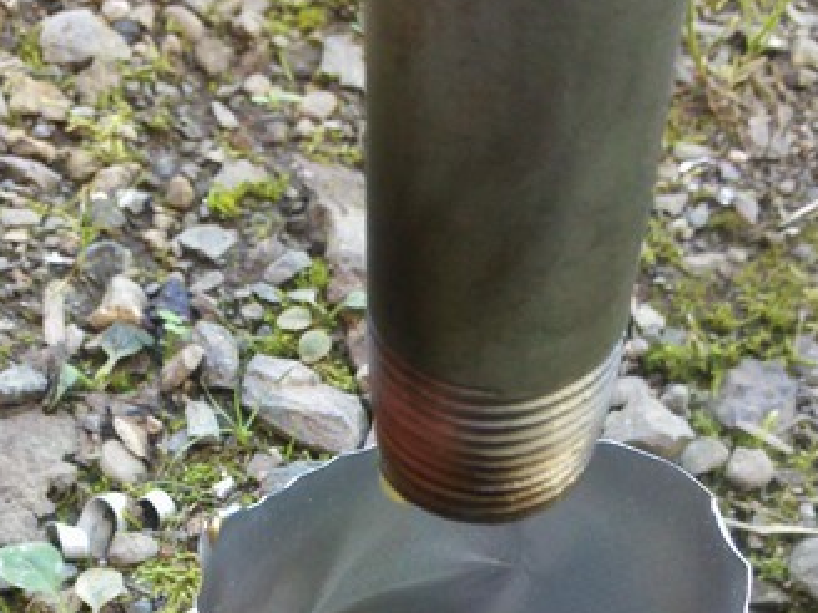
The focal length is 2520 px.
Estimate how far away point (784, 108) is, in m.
0.523
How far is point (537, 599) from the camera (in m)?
0.366
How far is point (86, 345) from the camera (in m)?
0.458
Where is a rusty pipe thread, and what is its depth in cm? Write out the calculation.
Location: (485, 439)
Endpoints: (377, 437), (592, 442)
Size in the image = √((592 − 377)² + (442 − 437)²) = 215 px
Real size ≈ 2.4 cm
Distance from the camera = focal length × real size ÷ size in the image = 2520 × 2.4 ÷ 215 = 28.1 cm
